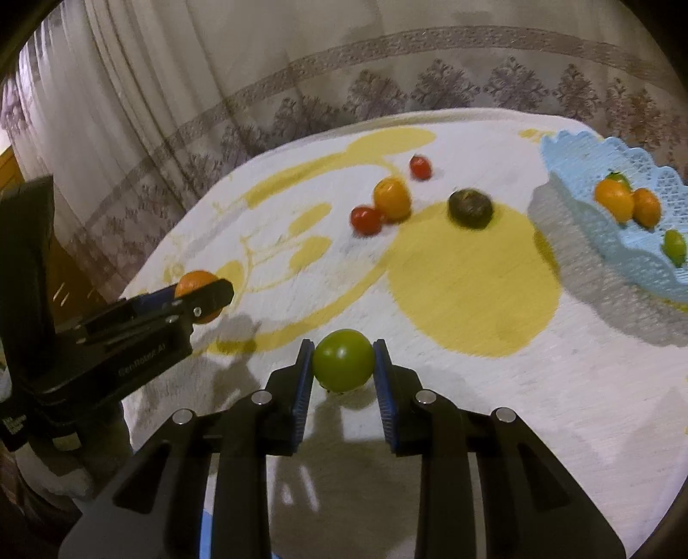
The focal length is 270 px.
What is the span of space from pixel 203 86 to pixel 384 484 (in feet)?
2.492

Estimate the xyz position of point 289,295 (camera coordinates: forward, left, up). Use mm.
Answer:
(222, 44, -12)

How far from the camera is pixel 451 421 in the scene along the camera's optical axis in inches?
2.50

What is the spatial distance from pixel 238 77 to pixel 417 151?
471mm

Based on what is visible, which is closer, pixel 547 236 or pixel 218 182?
pixel 547 236

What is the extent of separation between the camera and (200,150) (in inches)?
20.30

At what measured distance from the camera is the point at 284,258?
0.259 metres

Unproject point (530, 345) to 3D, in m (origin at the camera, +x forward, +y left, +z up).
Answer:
(0.122, -0.110, -0.037)

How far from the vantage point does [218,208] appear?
409mm

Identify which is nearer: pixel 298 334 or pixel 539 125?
pixel 298 334

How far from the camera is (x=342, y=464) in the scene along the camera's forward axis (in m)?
0.120

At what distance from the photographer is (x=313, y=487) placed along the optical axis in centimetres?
11.4

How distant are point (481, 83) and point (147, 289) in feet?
2.331

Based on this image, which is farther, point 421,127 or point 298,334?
point 421,127

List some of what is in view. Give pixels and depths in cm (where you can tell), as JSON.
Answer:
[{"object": "green fruit", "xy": [342, 360], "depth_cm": 10.7}, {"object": "light blue basket", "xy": [572, 167]}, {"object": "orange", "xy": [191, 281], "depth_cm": 16.3}]

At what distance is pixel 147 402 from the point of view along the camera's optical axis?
7.35 inches

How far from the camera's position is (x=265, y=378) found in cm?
17.5

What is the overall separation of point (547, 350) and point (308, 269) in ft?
0.650
